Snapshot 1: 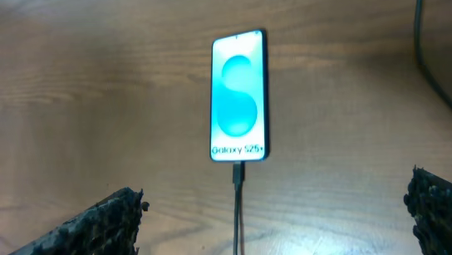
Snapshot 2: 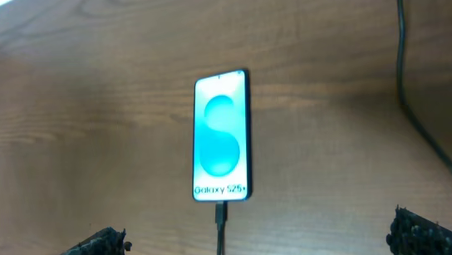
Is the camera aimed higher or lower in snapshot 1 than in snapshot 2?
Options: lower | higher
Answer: lower
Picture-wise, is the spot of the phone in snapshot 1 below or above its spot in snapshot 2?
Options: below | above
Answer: above
